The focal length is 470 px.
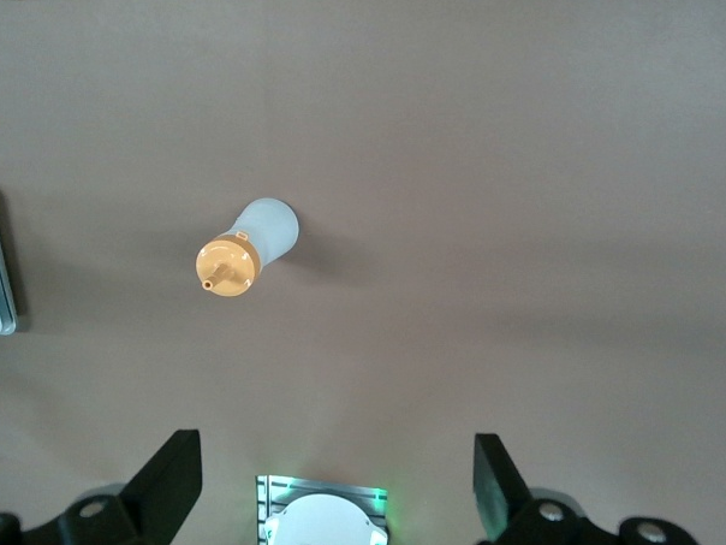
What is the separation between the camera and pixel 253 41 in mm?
496

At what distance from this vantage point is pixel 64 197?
0.578 meters

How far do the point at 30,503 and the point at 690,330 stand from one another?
1006 millimetres

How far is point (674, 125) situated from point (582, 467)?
44.9 cm

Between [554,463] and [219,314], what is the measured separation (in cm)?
49.8

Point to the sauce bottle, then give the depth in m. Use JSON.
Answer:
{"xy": [249, 250], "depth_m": 0.412}

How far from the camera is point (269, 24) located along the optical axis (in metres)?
0.489

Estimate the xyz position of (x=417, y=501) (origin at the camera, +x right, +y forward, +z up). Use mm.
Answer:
(81, 678, -336)

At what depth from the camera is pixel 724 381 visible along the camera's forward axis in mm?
566

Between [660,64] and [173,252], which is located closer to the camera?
[660,64]

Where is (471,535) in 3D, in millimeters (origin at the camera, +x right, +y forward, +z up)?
(164, 691, -397)

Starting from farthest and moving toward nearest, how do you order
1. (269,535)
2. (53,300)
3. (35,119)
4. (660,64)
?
1. (269,535)
2. (53,300)
3. (35,119)
4. (660,64)

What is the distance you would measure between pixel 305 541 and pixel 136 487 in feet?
1.954

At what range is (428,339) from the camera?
1.933 feet

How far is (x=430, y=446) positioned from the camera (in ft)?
2.111

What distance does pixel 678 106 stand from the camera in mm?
472

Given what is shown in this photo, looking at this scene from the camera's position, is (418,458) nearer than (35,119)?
No

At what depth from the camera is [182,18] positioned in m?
0.496
